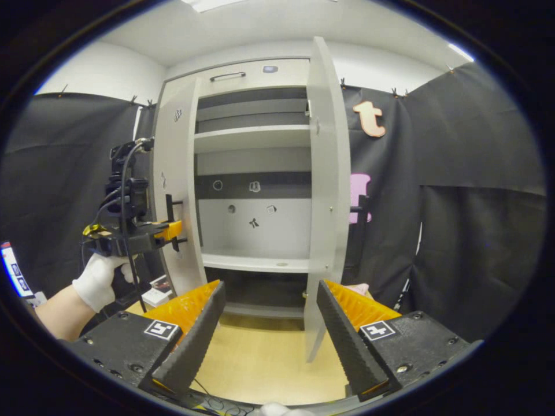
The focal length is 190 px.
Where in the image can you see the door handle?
(169,208)

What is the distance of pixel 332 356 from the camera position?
0.400 metres

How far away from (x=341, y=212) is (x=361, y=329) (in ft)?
0.488

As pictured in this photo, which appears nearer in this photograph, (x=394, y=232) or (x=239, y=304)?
(x=239, y=304)

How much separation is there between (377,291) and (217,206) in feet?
3.421

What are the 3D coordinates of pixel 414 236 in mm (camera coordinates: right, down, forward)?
(778, 157, 865)

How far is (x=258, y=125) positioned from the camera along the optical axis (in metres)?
0.655

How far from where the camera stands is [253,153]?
712 mm

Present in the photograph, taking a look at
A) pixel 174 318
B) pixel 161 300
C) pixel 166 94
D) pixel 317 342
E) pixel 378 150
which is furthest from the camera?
pixel 378 150

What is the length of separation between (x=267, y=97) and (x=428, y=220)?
993 millimetres

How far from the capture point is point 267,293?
0.644 metres

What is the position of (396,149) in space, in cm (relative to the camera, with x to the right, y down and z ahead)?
(63.2, -36.5, 83.1)

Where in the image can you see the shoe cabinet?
(251,75)

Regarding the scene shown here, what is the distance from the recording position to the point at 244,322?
0.612 m

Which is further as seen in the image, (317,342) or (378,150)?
(378,150)

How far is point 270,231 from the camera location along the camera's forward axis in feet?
2.498

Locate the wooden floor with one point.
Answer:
(257,370)

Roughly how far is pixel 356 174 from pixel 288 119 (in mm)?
440

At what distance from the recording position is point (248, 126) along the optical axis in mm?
659

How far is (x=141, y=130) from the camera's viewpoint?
2.659ft
